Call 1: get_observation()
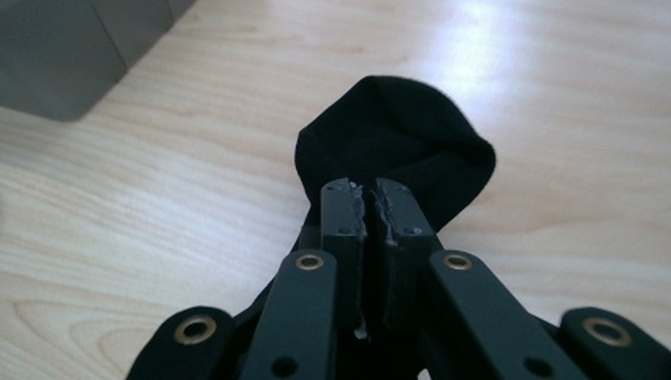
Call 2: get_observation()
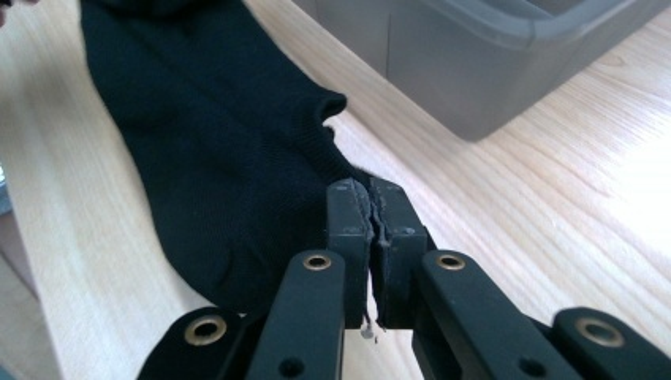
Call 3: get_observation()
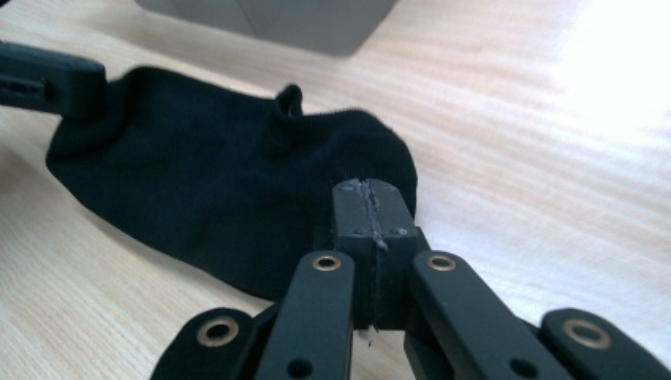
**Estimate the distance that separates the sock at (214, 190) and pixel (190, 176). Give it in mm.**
20 millimeters

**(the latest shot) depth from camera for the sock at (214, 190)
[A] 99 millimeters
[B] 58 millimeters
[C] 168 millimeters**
C

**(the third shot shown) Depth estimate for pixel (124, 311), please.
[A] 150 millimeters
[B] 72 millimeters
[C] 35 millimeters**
A

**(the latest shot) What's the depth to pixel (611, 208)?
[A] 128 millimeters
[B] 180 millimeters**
A

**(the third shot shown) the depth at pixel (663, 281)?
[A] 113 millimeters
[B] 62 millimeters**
A

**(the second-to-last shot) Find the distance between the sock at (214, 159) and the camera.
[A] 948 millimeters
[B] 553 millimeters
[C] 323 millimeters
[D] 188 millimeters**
D

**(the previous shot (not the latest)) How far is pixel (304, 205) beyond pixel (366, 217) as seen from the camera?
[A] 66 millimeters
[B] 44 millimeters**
A

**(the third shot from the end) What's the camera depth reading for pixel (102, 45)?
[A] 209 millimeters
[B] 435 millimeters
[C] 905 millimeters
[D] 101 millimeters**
A

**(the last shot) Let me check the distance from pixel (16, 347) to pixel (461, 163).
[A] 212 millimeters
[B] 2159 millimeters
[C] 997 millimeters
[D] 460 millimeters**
A

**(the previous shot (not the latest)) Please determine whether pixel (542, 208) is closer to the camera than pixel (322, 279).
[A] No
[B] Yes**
A

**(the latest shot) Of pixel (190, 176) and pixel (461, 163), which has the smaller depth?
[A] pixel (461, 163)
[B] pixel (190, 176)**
A

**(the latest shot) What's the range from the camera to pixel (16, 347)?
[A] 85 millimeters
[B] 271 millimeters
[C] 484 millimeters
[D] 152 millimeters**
D

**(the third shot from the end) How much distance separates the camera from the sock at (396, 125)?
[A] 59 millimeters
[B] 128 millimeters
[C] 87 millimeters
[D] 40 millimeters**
B

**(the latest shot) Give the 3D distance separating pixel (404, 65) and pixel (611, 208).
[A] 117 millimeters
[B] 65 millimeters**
A

